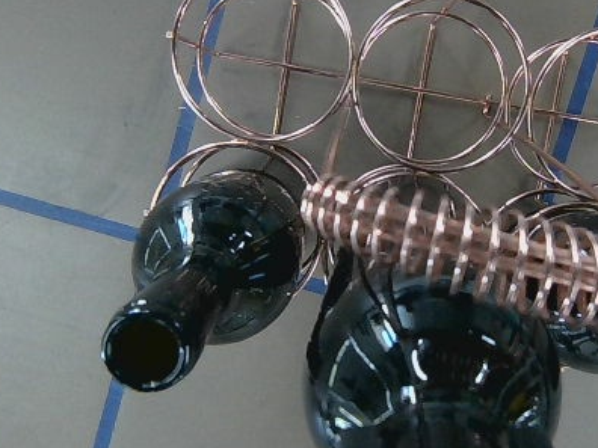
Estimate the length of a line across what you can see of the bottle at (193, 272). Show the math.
True size ≈ 6.5 cm
Edge pixels: (154, 209), (235, 340)
Size in the image = sqrt((235 - 154)^2 + (340 - 209)^2) = 154 px
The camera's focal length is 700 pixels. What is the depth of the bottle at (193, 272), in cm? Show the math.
Distance = focal length * true size / size in the image = 700 * 6.5 / 154 = 29.5 cm
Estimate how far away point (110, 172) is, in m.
0.449
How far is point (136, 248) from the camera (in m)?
0.294
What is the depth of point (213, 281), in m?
0.246
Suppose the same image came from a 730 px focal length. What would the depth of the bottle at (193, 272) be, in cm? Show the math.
Distance = focal length * true size / size in the image = 730 * 6.5 / 154 = 30.8 cm
